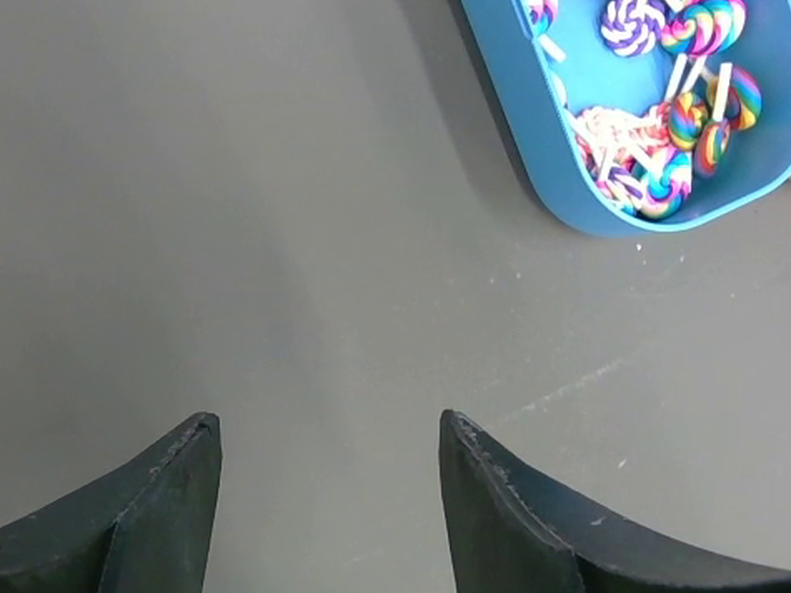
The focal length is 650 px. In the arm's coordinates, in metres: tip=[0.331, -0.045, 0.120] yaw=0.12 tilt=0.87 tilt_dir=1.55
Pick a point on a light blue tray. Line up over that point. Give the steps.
Light blue tray: pixel (771, 49)
Going straight down, the gripper lands at: (288, 391)
Error right in the image ~ 0.181 m
Error up in the image ~ 0.129 m
Image right, in the arm's axes = (cos(yaw), sin(yaw)) = (cos(0.12), sin(0.12)) = (0.993, 0.120)
Image up, in the arm's axes = (-sin(yaw), cos(yaw)) = (-0.120, 0.993)
Move = error right * image right + error up * image up = 0.181 * (0.993, 0.120) + 0.129 * (-0.120, 0.993) = (0.164, 0.150) m
Goal = tip + move = (0.331, -0.045) + (0.164, 0.150) = (0.495, 0.105) m
Distance to move = sqrt(0.164**2 + 0.150**2) = 0.222 m
Lined up before the move (within 0.02 m)? 0.222 >= 0.02, so no
